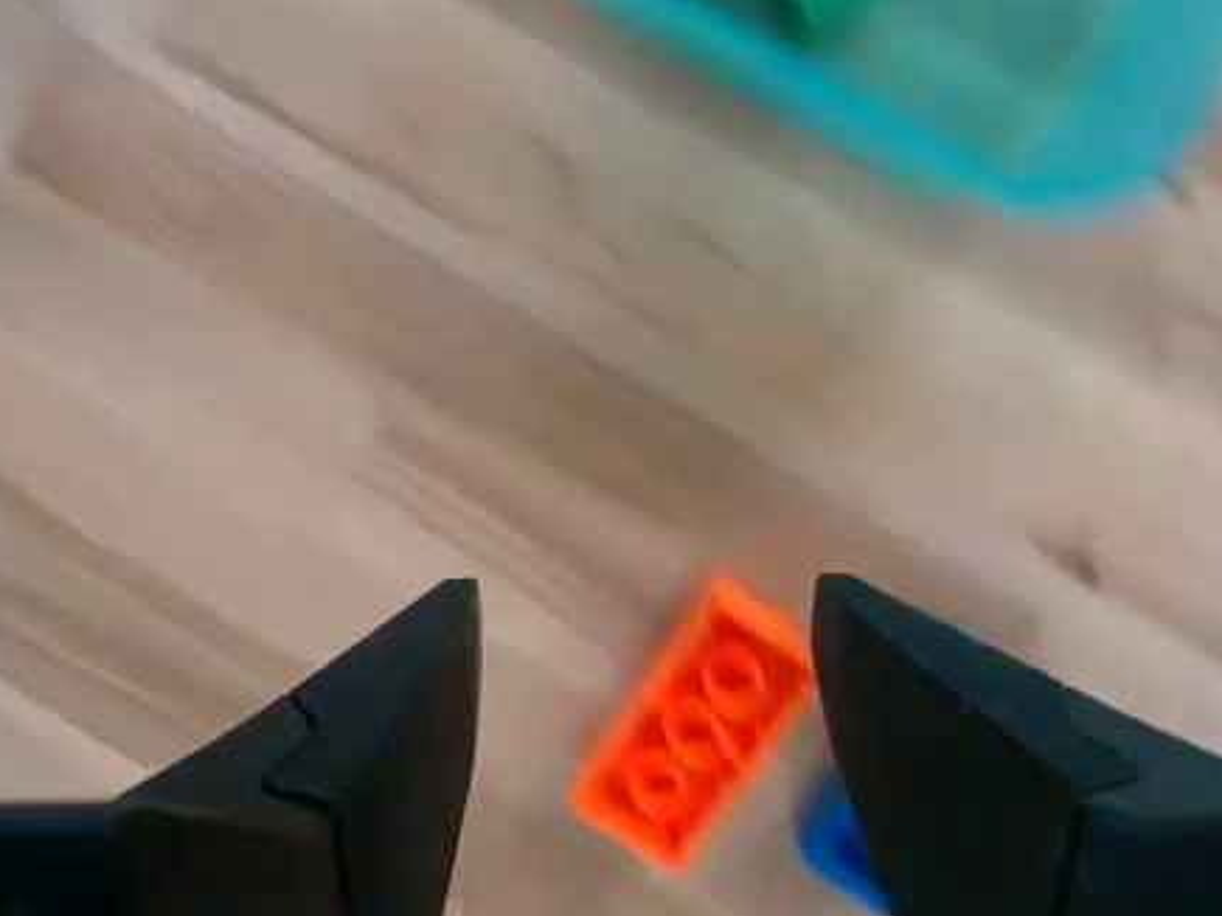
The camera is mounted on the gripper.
Q: Give me the width of the red block, please. Tell me briefly.
A: 3 cm or so.
Q: Guess the length of the red block. Tell me briefly.
A: close to 7 cm
Q: Distance, the green bin at [976, 51] to the red block at [695, 723]? Tell me briefly.
A: Roughly 17 cm in a straight line.
Q: Tell me the distance from the viewpoint to the red block. Tell me briefly.
A: The depth is 22 cm.
